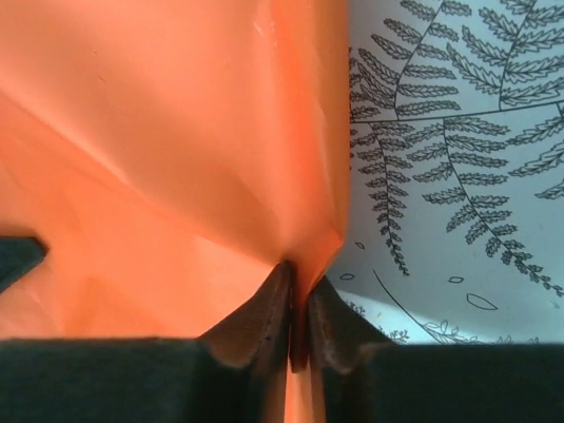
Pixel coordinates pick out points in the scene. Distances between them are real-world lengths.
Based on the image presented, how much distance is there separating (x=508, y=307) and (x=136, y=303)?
0.545 feet

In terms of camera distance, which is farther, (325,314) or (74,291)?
(74,291)

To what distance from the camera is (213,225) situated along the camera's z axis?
163 mm

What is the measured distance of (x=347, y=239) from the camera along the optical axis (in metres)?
0.14

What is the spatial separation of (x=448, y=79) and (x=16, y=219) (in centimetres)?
21.9

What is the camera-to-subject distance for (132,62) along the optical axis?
0.490 feet

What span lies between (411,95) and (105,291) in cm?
18.0

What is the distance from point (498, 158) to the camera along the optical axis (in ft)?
0.32

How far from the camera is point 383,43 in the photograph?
104mm

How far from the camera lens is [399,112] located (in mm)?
108

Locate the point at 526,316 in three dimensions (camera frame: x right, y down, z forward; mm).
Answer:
(67, 29, 109)

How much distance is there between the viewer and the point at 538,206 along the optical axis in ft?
0.32

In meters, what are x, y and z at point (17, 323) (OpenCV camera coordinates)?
(-0.149, 0.063, 0.238)

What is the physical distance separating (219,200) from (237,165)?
0.02 metres

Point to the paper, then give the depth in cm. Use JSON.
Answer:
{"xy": [143, 128], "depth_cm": 15.9}

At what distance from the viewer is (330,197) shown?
12.7 cm

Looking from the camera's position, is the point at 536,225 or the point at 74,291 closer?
the point at 536,225

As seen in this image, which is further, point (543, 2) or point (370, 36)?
point (370, 36)
